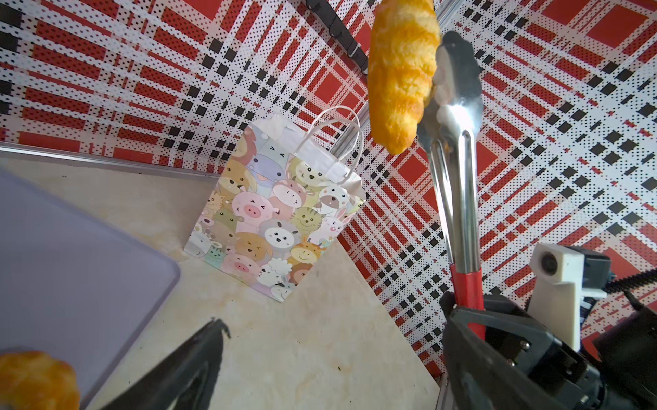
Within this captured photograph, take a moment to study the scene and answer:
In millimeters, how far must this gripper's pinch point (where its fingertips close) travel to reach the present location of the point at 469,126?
180

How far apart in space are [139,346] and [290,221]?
24.1 cm

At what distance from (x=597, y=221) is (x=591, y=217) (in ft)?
0.04

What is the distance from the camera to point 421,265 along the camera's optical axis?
726mm

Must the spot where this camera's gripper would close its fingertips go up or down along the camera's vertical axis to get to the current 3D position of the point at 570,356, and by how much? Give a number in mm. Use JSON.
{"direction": "down", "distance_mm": 74}

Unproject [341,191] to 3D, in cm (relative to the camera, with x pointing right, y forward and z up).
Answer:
(1.3, 35.7, 1.6)

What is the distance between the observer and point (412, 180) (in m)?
0.75

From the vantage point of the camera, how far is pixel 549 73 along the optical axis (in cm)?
58.2

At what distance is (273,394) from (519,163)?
0.74 metres

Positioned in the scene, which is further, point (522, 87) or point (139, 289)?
point (522, 87)

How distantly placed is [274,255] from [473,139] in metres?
0.34

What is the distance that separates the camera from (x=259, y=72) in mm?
529

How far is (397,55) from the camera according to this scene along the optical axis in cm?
15.8

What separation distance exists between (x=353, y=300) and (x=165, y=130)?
603mm

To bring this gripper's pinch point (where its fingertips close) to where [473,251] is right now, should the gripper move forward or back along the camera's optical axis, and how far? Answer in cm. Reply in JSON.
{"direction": "forward", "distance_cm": 11.4}

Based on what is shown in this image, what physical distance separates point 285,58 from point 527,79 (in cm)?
62.7

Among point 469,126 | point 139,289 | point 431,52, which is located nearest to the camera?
point 431,52

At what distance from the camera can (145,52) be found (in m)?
0.39

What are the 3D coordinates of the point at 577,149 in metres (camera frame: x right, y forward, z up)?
(0.587, 0.551, 0.119)

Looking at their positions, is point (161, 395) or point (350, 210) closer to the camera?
point (161, 395)

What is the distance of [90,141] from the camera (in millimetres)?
439

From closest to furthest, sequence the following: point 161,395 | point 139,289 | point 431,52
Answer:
point 161,395 < point 431,52 < point 139,289

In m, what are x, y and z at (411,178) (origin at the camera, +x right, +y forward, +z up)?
(0.254, 0.752, 0.074)

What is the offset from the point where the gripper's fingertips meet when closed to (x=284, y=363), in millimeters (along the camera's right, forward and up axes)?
(-83, 299, -207)

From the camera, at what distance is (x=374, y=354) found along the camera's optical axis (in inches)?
21.59

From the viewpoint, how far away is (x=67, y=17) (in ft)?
1.05
